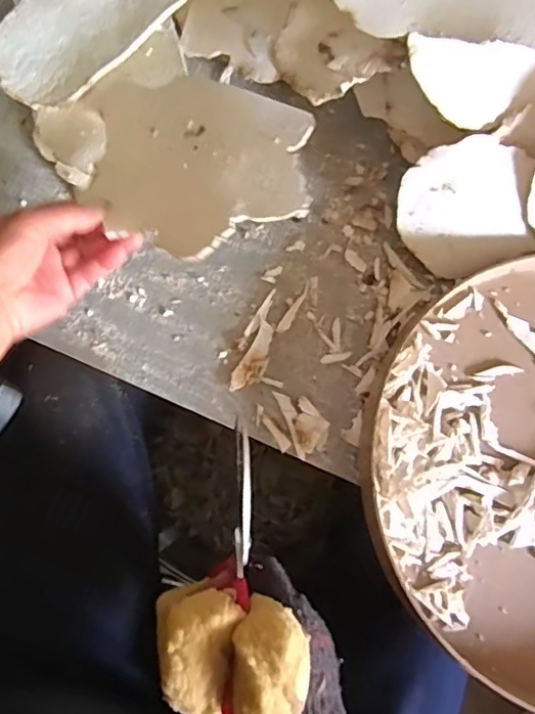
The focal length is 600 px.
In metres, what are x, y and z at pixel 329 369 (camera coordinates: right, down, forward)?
(0.047, 0.009, 0.455)

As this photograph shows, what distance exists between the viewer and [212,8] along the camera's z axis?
0.484m

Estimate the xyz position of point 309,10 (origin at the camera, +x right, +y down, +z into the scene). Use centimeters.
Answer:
(3.0, -25.2, 42.7)

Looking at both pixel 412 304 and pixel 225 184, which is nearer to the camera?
pixel 225 184

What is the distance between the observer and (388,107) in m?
0.462

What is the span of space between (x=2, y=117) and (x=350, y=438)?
0.376 metres

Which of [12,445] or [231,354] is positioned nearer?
[231,354]

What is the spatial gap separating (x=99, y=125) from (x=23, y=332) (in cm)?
18.4

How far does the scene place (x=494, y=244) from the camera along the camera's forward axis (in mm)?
451

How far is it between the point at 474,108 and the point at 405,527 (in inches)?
11.42

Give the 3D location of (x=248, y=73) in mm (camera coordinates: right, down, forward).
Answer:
(-16, -231, 477)

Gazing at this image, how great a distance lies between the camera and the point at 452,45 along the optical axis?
38.9 cm

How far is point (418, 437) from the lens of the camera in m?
0.422

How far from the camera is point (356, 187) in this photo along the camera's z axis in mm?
479

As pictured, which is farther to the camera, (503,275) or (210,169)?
(503,275)

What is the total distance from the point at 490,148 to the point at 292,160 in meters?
0.141

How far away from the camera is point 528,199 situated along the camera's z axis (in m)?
0.428

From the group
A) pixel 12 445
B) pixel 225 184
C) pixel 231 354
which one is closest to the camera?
pixel 225 184

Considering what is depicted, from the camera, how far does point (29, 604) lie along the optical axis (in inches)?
18.61

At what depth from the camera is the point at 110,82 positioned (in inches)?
18.13

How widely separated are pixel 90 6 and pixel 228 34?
114 mm

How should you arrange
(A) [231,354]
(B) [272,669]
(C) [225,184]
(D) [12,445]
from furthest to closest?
(D) [12,445] > (A) [231,354] > (C) [225,184] > (B) [272,669]

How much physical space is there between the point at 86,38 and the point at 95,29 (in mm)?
10
